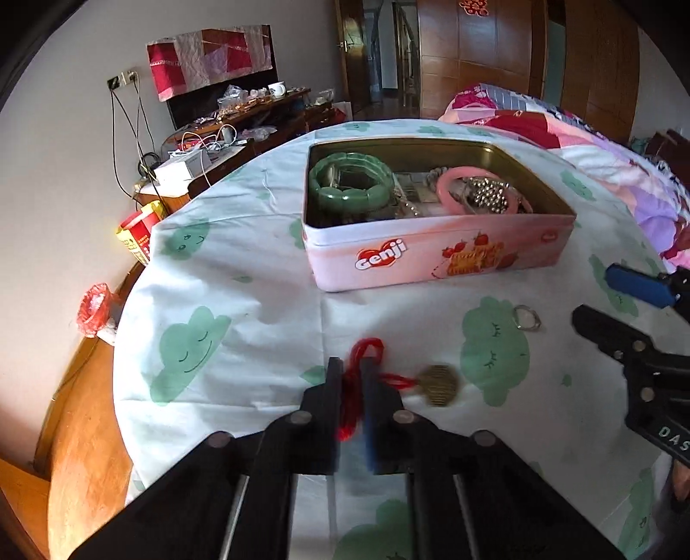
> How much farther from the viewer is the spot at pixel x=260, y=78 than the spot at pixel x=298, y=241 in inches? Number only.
39.9
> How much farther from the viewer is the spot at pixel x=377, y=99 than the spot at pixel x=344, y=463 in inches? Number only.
123.1
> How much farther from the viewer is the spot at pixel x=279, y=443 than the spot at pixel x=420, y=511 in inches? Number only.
0.9
